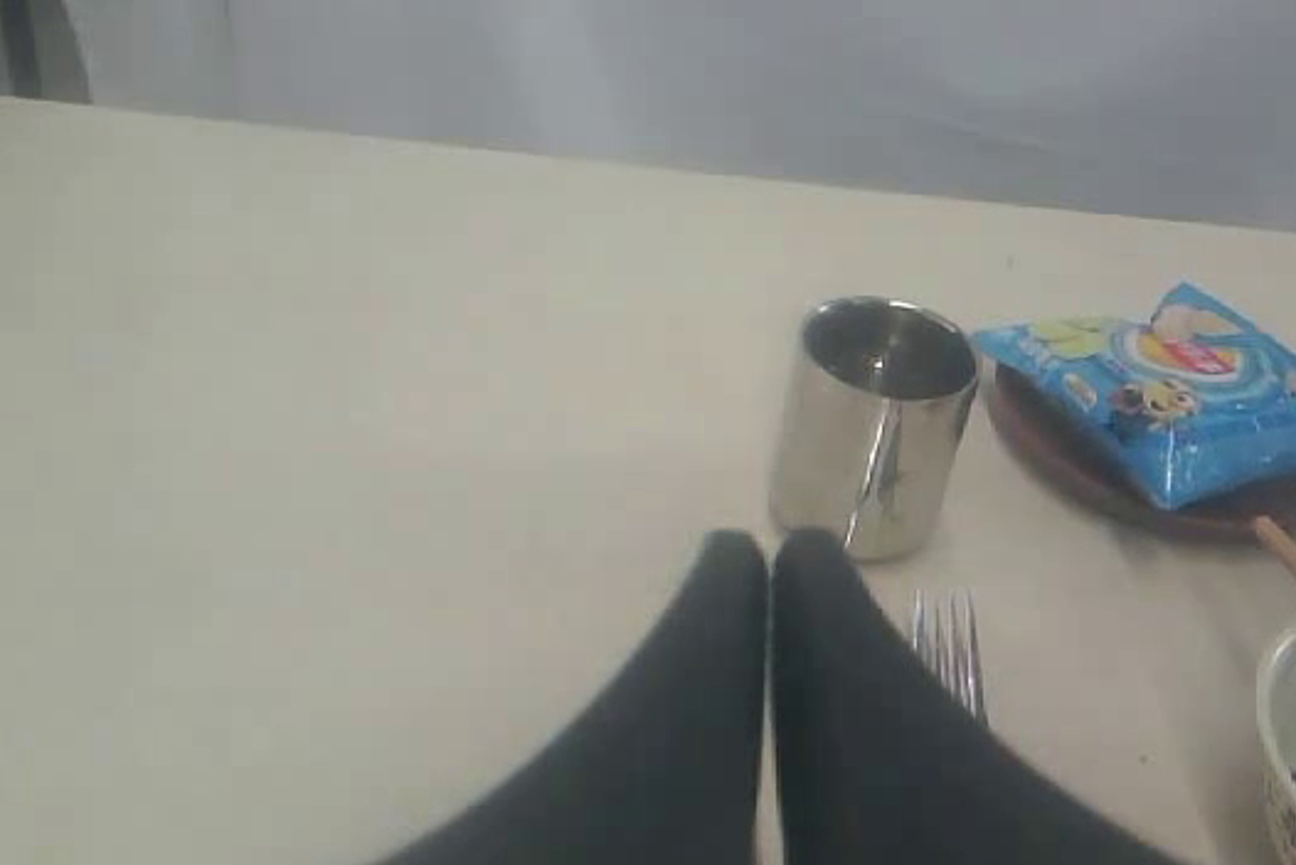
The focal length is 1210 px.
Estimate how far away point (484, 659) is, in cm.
40.0
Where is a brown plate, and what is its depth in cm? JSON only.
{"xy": [1043, 439], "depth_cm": 52.6}
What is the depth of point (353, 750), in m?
0.364
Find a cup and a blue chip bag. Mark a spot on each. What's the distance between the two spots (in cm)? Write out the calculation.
Cup: at (885, 370), depth ≈ 47.6 cm
Blue chip bag: at (1191, 397), depth ≈ 50.1 cm
Gap across the image ≈ 12.8 cm
Depth gap = 50.1 - 47.6 = 2.5 cm
Straight-line distance = sqrt(gap across the image^2 + depth gap^2) = sqrt(12.8^2 + 2.5^2) = 13.0 cm
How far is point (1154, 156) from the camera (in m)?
1.171
